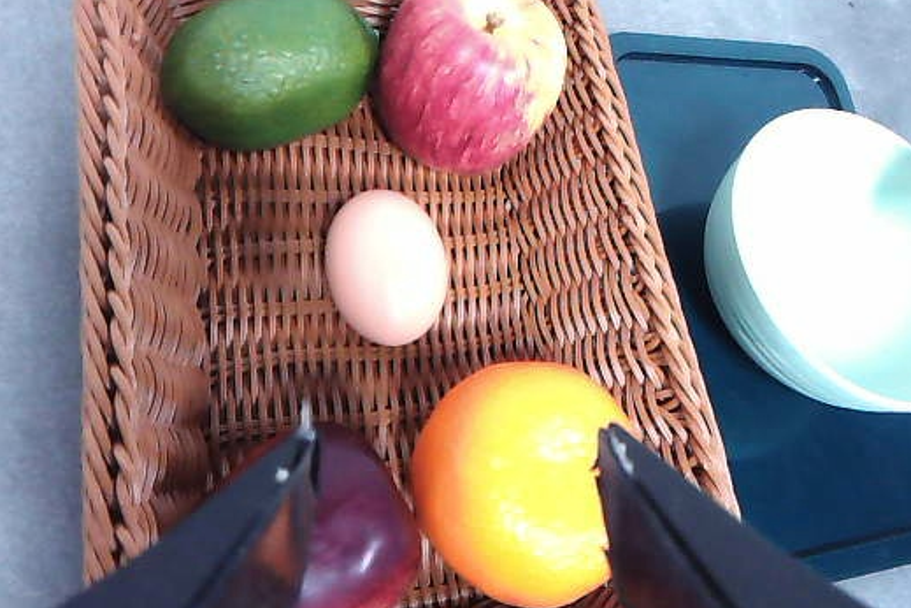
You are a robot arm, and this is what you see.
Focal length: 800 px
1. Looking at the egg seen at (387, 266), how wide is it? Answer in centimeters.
about 4.4 centimeters
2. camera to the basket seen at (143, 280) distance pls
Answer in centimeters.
about 23.9 centimeters
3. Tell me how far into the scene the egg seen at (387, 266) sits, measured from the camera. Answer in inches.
about 10.9 inches
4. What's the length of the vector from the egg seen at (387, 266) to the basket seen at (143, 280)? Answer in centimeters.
about 7.9 centimeters
